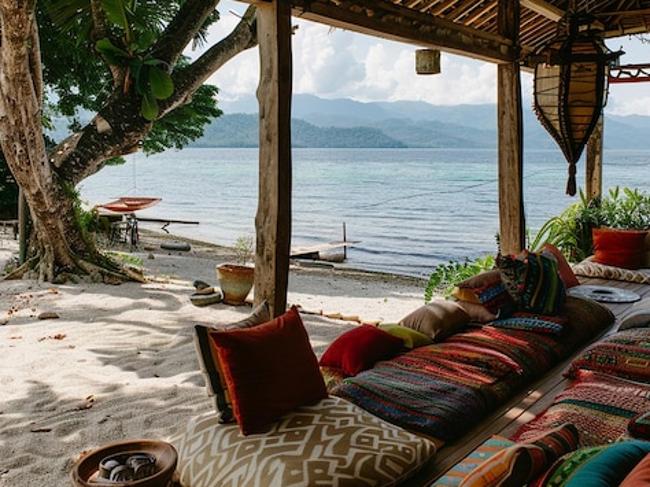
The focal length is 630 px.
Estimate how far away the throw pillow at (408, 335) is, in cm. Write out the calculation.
Endpoints: (378, 324), (425, 345)
Physical size ~ 30.6 cm
Size in pixels = sqrt((425 - 378)**2 + (345 - 324)**2) = 51 px
Depth = focal length * physical size / size in pixels = 630 * 30.6 / 51 = 378.0 cm
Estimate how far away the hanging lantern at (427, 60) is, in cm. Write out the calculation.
Endpoints: (427, 48), (427, 75)
Physical size ~ 23.3 cm
Size in pixels = 75 - 48 = 27 px
Depth = focal length * physical size / size in pixels = 630 * 23.3 / 27 = 543.7 cm
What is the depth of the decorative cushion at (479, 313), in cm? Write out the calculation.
Endpoints: (459, 301), (489, 322)
Physical size ~ 24.8 cm
Size in pixels = sqrt((489 - 459)**2 + (322 - 301)**2) = 37 px
Depth = focal length * physical size / size in pixels = 630 * 24.8 / 37 = 422.3 cm
